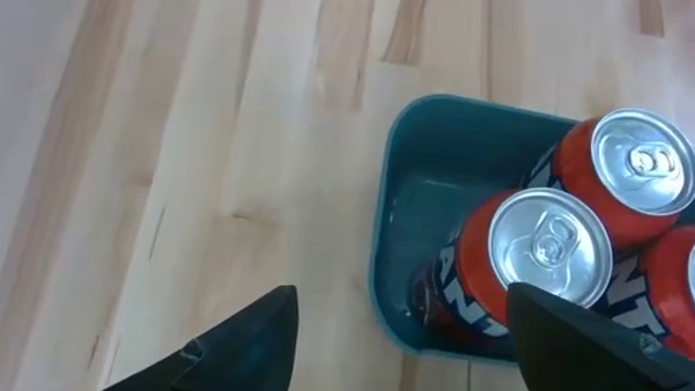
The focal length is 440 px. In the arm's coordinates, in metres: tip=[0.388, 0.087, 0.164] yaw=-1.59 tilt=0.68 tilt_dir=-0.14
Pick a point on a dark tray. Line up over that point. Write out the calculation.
Dark tray: at (409, 263)
Going straight down, the gripper lands at: (364, 351)
Offset right in the image ≈ 0.029 m
Offset up in the image ≈ 0.058 m
Image right, in the arm's axes = (cos(yaw), sin(yaw)) = (cos(-1.59), sin(-1.59)) = (-0.019, -1.000)
Image up, in the arm's axes = (-sin(yaw), cos(yaw)) = (1.000, -0.019)
Move = offset right * image right + offset up * image up = 0.029 * (-0.019, -1.000) + 0.058 * (1.000, -0.019) = (0.057, -0.030) m
New position = tip + move = (0.388, 0.087) + (0.057, -0.030) = (0.445, 0.057) m
Length of the move = sqrt(0.057^2 + (-0.030)^2) = 0.064 m
Lined up already (within 0.02 m)? 0.064 >= 0.02, so no
